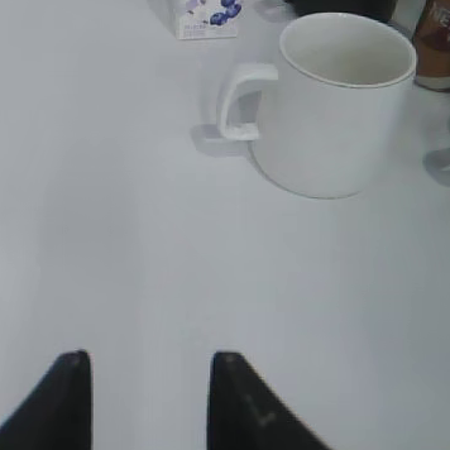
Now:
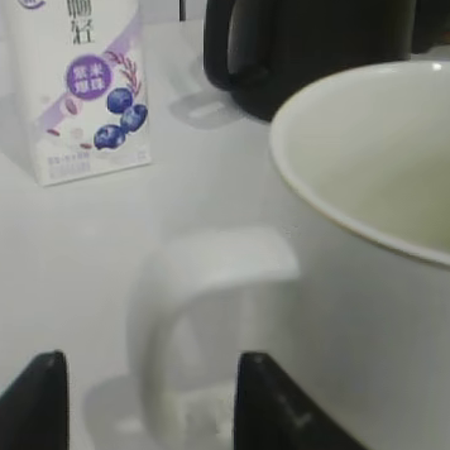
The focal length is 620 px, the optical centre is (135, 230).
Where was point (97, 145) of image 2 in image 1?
[211, 23]
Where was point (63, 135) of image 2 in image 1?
[195, 14]
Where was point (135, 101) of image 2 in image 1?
[236, 2]
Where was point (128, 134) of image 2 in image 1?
[228, 19]
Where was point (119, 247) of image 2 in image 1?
[213, 76]
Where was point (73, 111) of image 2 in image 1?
[203, 3]
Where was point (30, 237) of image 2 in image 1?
[171, 64]
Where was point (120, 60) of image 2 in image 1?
out of view
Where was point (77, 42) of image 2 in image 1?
out of view
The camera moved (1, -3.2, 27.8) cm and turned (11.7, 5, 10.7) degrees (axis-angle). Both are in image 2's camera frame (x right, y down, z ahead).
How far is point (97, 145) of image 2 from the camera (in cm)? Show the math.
Same point in image 1: (211, 23)
Lens distortion: small
Corrected for the turn = (211, 23) rotated by (-11.7, -5, -10.7) degrees = (128, 152)
Disparity in x = 128 − 97 = 31 px
Pixels from centre = 128 − 135 = -7 px
Depth = (focal length × move right − pixels from centre × move ahead) ÷ disparity = (620 × 1 − (-7) × 27.8) ÷ 31 = (620 − (-194.6)) ÷ 31 = 814.6 ÷ 31 = 26.3 cm
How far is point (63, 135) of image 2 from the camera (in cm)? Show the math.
Same point in image 1: (195, 14)
Lens distortion: small
Corrected for the turn = (195, 14) rotated by (-11.7, -5, -10.7) degrees = (112, 146)
Disparity in x = 112 − 63 = 49 px
Pixels from centre = 112 − 135 = -23 px
Depth = (focal length × move right − pixels from centre × move ahead) ÷ disparity = (620 × 1 − (-23) × 27.8) ÷ 49 = (620 − (-639.4)) ÷ 49 = 1259.4 ÷ 49 = 25.7 cm
